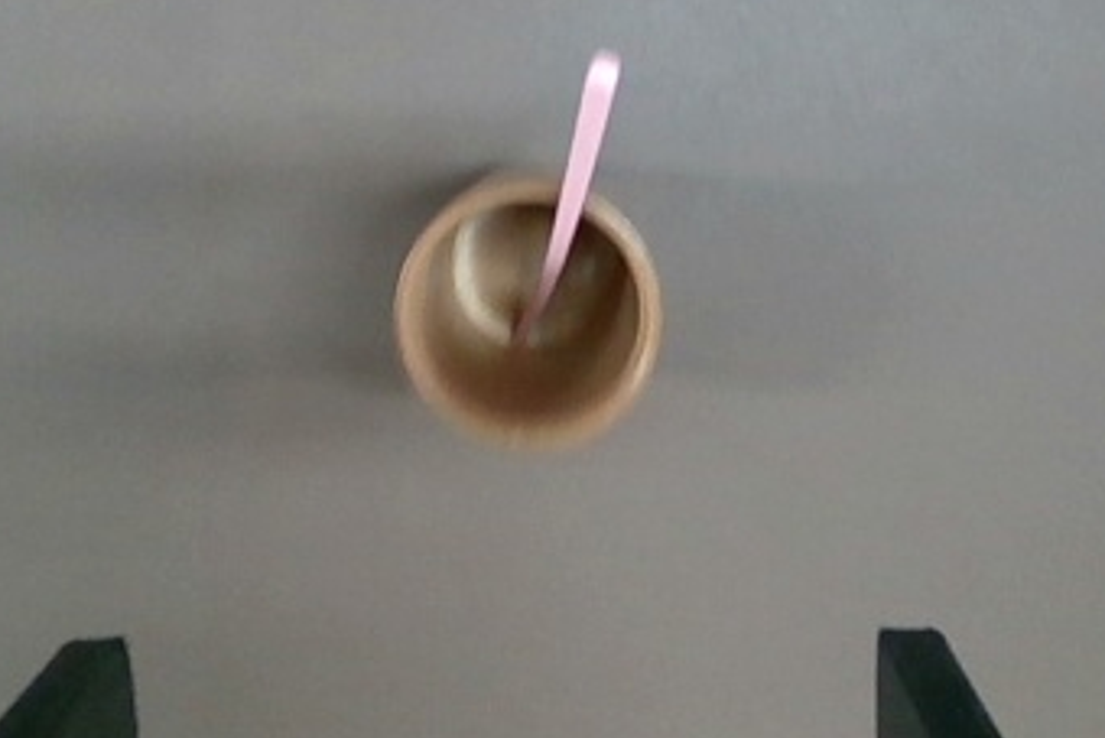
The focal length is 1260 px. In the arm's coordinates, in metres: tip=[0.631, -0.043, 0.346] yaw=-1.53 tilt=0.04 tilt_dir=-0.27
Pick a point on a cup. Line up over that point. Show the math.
Cup: pixel (550, 388)
Going straight down, the gripper lands at: (544, 294)
Offset right in the picture ≈ 0.003 m
Offset up in the picture ≈ -0.029 m
Picture right, in the arm's axes = (cos(yaw), sin(yaw)) = (cos(-1.53), sin(-1.53)) = (0.041, -0.999)
Picture up, in the arm's axes = (-sin(yaw), cos(yaw)) = (0.999, 0.041)
Move = offset right × picture right + offset up × picture up = 0.003 × (0.041, -0.999) + (-0.029) × (0.999, 0.041) = (-0.029, -0.004) m
Goal = tip + move = (0.631, -0.043) + (-0.029, -0.004) = (0.602, -0.047) m
Distance to move = √((-0.029)² + (-0.004)²) = 0.029 m
Already lined up (within 0.02 m)? 0.029 ≥ 0.02, so no
